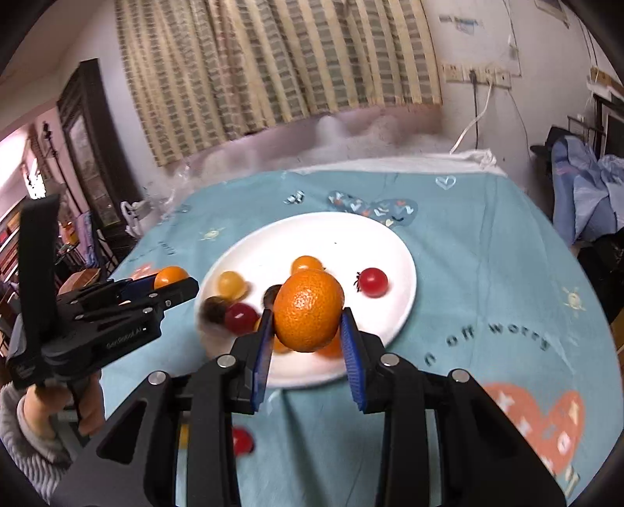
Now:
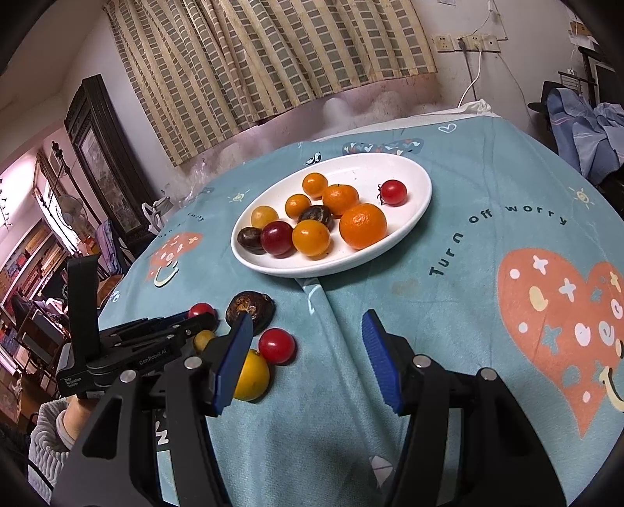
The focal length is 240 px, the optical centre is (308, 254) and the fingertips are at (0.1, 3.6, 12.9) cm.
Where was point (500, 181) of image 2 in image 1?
[493, 285]
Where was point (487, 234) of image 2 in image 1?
[462, 360]
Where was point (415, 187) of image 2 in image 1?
[398, 276]
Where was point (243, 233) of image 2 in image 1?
[208, 301]
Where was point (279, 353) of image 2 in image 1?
[239, 445]
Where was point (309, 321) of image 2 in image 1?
[266, 421]
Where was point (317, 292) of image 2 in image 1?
[276, 399]
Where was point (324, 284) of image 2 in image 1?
[285, 391]
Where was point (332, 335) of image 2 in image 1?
[285, 443]
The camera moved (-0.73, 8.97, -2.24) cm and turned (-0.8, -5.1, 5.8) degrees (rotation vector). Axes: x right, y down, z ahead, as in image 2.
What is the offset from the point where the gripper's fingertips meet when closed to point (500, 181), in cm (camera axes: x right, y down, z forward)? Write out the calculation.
In image 1: (493, 285)
Lens distortion: too large to triangulate
Estimated depth ~ 18.9 cm
Right of the camera ~ 20.8 cm
Down from the camera ~ -7.9 cm
Offset = (right, down, depth) - fingertips = (20.8, -7.9, 18.9) - (0.1, 3.6, 12.9) = (20.7, -11.5, 6.0) cm
Would closing now pinch that exact spot? no
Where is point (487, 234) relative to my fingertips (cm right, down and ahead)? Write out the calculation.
In image 1: (462, 360)
Lens distortion: too large to triangulate
Estimated depth ~ 16.3 cm
Right of the camera ~ 15.3 cm
Down from the camera ~ -1.7 cm
Offset = (right, down, depth) - fingertips = (15.3, -1.7, 16.3) - (0.1, 3.6, 12.9) = (15.2, -5.3, 3.4) cm
Would closing now pinch that exact spot? no
